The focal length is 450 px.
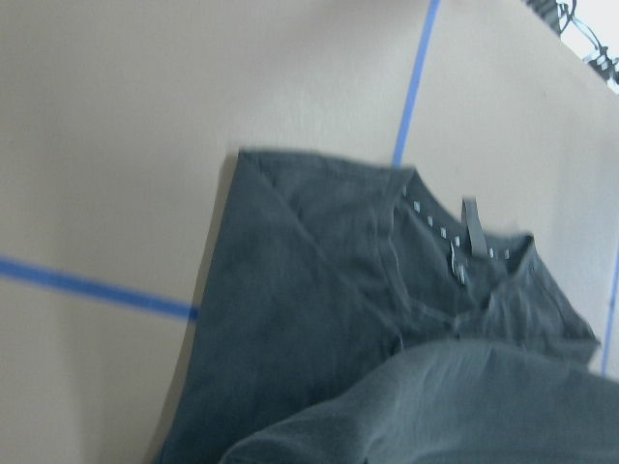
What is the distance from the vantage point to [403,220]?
388 mm

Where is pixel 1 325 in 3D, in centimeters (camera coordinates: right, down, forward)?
(-16.8, 4.9, 24.4)

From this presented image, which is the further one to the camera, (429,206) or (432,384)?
(429,206)

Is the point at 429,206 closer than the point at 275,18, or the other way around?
the point at 275,18

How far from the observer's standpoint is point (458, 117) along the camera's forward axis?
1.423 ft

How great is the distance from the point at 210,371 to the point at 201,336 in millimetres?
23

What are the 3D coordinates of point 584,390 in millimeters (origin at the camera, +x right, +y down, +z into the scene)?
(231, 131, 377)

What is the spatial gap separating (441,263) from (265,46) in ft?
0.784

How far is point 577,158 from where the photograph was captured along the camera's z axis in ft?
1.775

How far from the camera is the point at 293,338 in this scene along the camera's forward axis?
0.327 m

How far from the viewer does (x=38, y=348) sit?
0.828 ft

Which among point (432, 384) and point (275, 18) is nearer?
point (432, 384)

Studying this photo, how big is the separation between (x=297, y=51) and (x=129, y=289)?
21.0 cm

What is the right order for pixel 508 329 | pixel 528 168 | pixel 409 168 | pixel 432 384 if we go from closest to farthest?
1. pixel 432 384
2. pixel 409 168
3. pixel 508 329
4. pixel 528 168

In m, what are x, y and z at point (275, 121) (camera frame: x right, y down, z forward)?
(-0.026, -0.083, 0.331)

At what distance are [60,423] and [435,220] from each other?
321 millimetres

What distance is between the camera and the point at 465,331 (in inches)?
16.76

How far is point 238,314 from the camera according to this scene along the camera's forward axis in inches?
11.88

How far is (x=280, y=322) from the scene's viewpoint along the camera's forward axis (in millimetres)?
321

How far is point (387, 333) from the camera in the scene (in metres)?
0.376

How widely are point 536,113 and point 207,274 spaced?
0.409 m

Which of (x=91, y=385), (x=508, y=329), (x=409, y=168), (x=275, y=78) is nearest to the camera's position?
(x=91, y=385)

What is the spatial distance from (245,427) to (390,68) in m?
0.310
